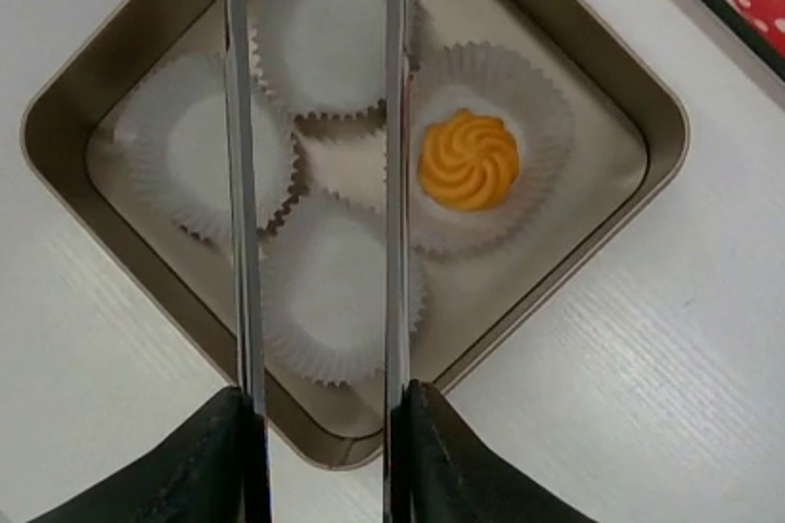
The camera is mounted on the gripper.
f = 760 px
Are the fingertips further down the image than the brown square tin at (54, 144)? yes
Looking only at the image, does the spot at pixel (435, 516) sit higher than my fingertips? no
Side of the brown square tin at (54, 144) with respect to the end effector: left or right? left
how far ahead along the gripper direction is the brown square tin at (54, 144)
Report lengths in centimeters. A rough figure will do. 16
